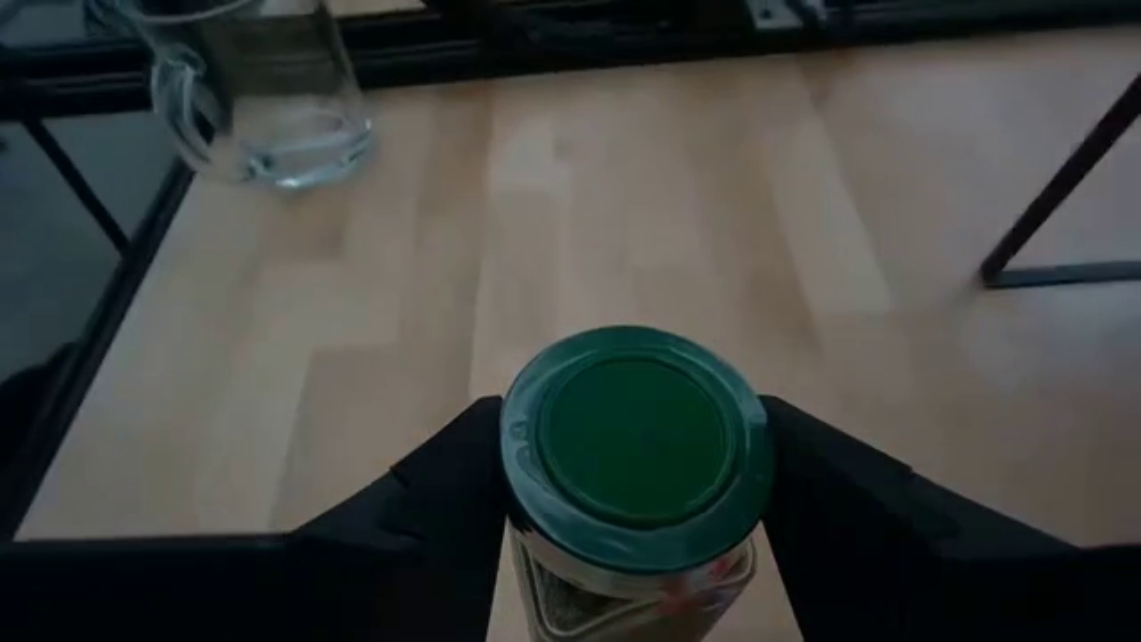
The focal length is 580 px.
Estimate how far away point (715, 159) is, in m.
0.362
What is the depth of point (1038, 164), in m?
0.337
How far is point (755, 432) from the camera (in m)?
0.094
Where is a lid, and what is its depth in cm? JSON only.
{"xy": [537, 519], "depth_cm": 8.5}
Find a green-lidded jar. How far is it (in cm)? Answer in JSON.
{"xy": [637, 448], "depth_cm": 9.1}
